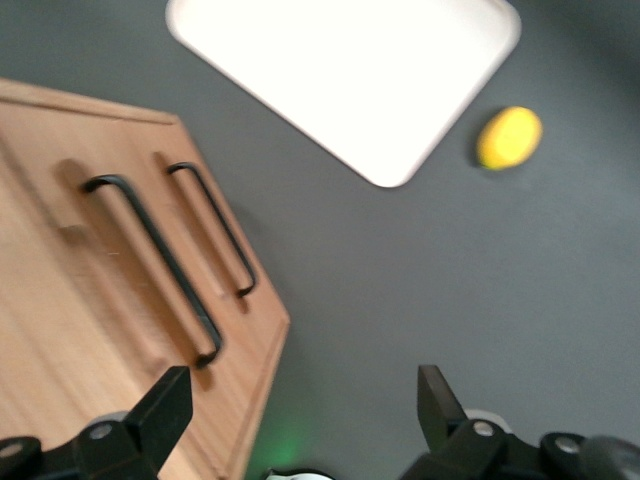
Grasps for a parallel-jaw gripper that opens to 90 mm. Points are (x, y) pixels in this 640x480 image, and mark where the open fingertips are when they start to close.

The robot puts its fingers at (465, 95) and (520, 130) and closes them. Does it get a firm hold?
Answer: No

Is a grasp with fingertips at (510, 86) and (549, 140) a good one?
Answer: No

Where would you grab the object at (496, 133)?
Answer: [[476, 121], [529, 159]]

